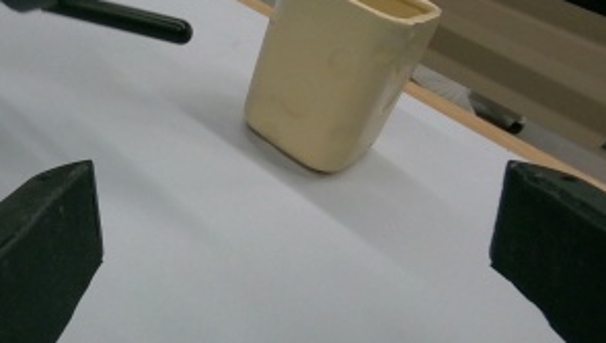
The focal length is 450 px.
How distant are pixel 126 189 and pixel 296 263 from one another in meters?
0.095

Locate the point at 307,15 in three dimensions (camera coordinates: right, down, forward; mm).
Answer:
(2, -86, 243)

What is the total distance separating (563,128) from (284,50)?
1.337 metres

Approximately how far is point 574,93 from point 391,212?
125.7cm

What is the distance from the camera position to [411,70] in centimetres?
28.7

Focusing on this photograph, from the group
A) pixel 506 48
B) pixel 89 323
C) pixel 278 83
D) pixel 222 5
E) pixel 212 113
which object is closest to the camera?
pixel 89 323

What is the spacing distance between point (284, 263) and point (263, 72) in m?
0.119

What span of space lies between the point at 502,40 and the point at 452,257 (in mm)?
1257

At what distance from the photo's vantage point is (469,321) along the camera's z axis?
0.773ft

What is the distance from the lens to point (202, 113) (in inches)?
11.88

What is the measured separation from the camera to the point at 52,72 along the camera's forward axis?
28.2cm

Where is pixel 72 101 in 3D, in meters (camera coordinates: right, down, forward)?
(-0.144, -0.044, 0.265)

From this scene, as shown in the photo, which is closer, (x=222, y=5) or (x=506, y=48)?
(x=222, y=5)

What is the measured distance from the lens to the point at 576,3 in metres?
0.947

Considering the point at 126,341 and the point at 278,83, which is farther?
the point at 278,83

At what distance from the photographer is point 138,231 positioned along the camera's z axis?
0.207 meters

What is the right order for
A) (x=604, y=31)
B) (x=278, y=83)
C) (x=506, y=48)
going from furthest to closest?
(x=506, y=48) > (x=604, y=31) > (x=278, y=83)

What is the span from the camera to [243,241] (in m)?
0.225

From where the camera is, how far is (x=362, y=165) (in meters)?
0.320

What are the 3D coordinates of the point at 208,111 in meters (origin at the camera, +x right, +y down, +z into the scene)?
(-0.067, -0.042, 0.307)

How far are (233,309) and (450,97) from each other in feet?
6.174

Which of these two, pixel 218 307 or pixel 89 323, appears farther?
pixel 218 307

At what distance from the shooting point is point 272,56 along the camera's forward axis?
266 millimetres
